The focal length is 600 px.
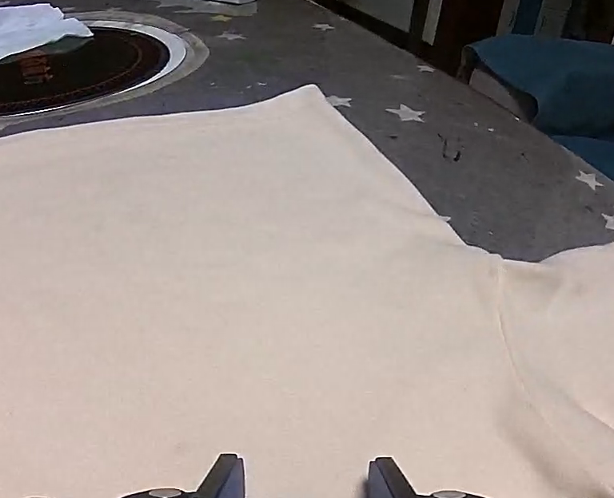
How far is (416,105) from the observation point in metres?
0.438

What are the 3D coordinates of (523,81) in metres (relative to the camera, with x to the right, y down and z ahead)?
(0.455, -0.368, 1.173)

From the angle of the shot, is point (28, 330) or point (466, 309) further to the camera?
point (466, 309)

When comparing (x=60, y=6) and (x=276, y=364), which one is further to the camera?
(x=60, y=6)

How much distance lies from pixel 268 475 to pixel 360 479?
28 millimetres

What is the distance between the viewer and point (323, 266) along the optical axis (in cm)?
24.9

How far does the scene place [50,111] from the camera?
377 millimetres

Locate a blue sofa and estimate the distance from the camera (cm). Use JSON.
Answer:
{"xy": [568, 84], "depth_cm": 116.3}

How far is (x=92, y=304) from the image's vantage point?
214 mm

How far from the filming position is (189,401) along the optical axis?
183 mm

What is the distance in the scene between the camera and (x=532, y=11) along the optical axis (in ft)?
9.486

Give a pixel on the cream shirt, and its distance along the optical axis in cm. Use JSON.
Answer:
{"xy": [160, 276], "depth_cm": 23.3}

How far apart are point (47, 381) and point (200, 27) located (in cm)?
46.8

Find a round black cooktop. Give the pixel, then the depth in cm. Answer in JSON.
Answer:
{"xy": [48, 77], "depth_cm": 44.1}

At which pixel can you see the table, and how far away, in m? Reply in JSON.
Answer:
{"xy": [160, 5], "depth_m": 0.641}

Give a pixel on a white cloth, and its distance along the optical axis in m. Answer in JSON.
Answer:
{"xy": [20, 33], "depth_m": 0.528}

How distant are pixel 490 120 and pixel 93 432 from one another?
1.243ft

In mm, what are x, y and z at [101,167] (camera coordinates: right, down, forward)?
(-105, -44, 292)

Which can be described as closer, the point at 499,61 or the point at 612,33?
the point at 499,61

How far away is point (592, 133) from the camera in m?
1.296

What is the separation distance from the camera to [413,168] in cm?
35.0

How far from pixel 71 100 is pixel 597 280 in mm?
359
